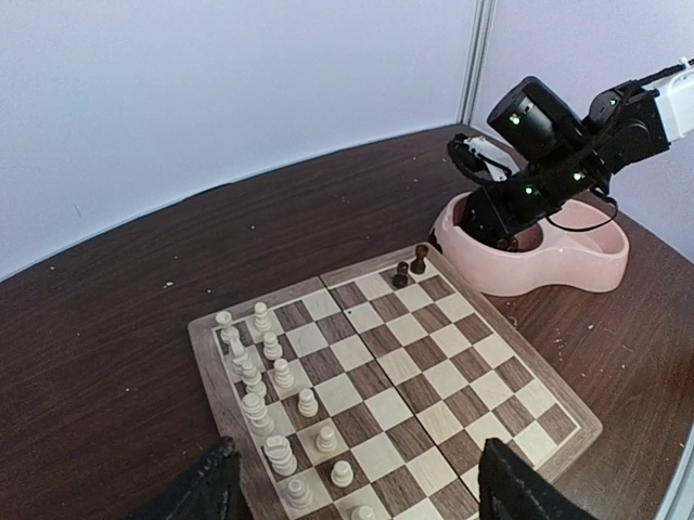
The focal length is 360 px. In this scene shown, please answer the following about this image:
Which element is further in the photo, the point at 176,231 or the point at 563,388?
the point at 176,231

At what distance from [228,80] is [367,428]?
20.28 inches

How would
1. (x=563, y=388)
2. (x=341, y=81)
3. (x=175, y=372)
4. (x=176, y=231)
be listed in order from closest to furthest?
(x=563, y=388)
(x=175, y=372)
(x=176, y=231)
(x=341, y=81)

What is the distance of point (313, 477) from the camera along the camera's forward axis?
0.760 feet

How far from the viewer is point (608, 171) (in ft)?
0.925

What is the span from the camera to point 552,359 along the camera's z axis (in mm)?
342

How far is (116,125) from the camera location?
16.41 inches

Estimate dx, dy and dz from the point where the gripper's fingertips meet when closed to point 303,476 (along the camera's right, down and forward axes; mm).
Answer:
(-39, 94, 138)

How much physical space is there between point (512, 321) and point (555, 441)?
0.155 meters

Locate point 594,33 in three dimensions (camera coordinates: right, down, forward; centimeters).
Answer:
(48.4, -48.3, 52.2)

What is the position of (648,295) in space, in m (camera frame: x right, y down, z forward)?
(0.433, 0.036, 0.420)

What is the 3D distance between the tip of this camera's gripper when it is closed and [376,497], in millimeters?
168

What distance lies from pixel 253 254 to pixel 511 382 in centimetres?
32.5

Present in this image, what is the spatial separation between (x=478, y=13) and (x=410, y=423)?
2.887 feet

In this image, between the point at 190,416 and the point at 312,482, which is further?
the point at 190,416

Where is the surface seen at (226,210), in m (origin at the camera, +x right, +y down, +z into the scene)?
(-0.190, -0.088, 0.504)

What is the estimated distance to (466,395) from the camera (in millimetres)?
285

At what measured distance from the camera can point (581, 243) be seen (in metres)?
0.479

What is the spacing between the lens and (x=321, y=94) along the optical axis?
0.604 m

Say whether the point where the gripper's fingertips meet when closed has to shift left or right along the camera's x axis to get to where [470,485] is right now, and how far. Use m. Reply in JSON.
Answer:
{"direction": "right", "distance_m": 0.083}

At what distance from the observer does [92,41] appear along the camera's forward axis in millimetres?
327

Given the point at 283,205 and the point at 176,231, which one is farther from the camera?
the point at 283,205

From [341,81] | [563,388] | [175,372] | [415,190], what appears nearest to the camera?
[563,388]

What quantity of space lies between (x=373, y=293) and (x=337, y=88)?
44.2cm

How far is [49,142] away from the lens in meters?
0.360

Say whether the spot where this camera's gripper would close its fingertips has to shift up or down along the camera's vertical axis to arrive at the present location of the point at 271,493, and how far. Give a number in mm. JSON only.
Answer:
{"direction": "down", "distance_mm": 104}

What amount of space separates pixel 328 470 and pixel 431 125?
800 mm
